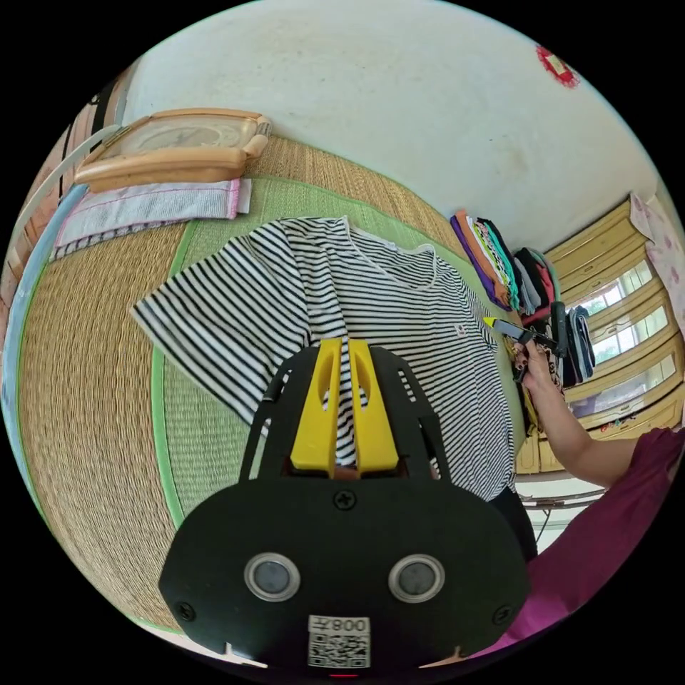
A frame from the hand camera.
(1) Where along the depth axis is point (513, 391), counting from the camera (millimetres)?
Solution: ~691 millimetres
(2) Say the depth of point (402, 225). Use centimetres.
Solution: ~58.5 centimetres
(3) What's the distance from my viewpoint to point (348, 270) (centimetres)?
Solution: ~37.7 centimetres
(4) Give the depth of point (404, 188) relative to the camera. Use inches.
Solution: ~29.5 inches
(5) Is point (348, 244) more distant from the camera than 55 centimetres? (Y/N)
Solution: N
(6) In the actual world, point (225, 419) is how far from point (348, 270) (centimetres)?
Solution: ~33.0 centimetres
